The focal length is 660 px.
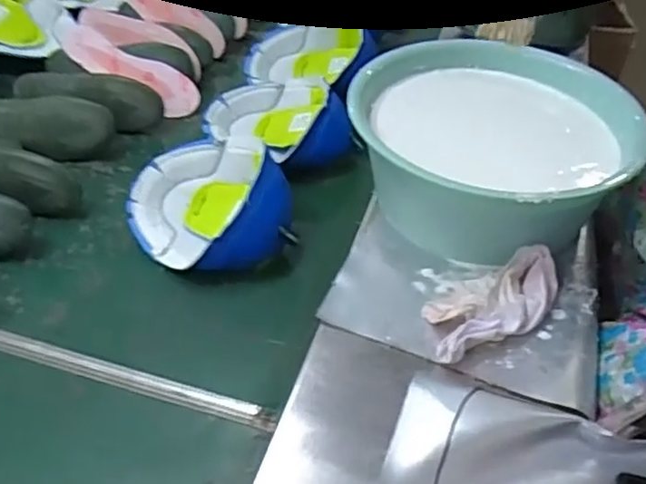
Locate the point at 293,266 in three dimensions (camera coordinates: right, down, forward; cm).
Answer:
(-3.1, 2.6, 70.0)

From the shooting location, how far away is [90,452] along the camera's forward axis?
1.782 feet

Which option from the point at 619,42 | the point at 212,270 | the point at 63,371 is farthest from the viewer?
the point at 619,42

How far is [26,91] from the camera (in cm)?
88.4

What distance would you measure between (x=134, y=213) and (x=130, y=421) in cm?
26.2

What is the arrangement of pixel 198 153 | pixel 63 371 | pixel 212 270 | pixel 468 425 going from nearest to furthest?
1. pixel 468 425
2. pixel 63 371
3. pixel 212 270
4. pixel 198 153

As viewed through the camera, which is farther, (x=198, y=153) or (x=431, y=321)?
(x=198, y=153)

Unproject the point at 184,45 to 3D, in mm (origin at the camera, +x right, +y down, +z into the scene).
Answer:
(-203, -289, 982)

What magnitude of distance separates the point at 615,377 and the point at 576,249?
174 mm

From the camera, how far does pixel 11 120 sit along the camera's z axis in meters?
0.82

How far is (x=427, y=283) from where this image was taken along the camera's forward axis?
66.3cm

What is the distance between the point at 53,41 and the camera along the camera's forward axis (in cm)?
102.3

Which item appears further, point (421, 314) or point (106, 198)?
point (106, 198)

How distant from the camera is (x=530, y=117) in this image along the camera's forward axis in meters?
0.75

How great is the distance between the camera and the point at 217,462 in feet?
1.72

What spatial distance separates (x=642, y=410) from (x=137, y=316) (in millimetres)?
457

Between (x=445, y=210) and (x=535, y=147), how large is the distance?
5.31 inches

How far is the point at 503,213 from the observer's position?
0.66 meters

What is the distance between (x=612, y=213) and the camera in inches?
29.99

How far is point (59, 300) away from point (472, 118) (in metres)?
0.48

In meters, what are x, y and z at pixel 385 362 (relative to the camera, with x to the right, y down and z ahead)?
(0.056, 0.108, 0.591)

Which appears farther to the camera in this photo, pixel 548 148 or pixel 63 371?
pixel 548 148

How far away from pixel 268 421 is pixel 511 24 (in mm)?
375
